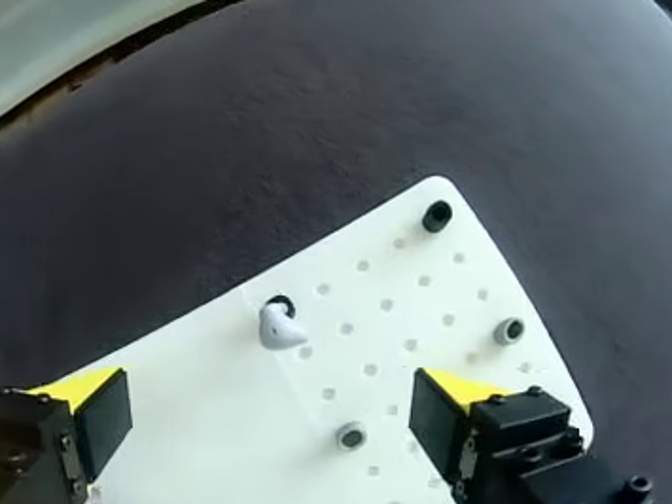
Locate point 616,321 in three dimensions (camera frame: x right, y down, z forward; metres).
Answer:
(0.152, 0.038, 0.174)

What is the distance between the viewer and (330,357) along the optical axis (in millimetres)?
166

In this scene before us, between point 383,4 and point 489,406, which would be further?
point 383,4

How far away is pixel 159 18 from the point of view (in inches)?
41.27

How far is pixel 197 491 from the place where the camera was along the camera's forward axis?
0.14 metres

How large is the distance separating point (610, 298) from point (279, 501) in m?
0.19

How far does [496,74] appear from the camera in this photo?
219 millimetres

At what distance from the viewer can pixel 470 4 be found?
0.24 m

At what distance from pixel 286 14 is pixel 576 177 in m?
0.21

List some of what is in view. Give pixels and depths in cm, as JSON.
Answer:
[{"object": "white earbud", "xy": [279, 324], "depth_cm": 13.5}, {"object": "board", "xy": [248, 493], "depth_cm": 14.6}]

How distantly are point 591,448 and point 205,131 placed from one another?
10.51 inches

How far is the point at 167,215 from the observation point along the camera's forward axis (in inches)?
7.44

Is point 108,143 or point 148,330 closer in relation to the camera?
point 148,330

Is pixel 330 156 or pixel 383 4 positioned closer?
pixel 330 156

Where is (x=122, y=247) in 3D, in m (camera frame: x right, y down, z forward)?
(-0.108, -0.002, 0.183)

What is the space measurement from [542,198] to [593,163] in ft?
0.17

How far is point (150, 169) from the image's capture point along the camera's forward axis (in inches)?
7.75

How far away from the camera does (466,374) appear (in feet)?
0.54
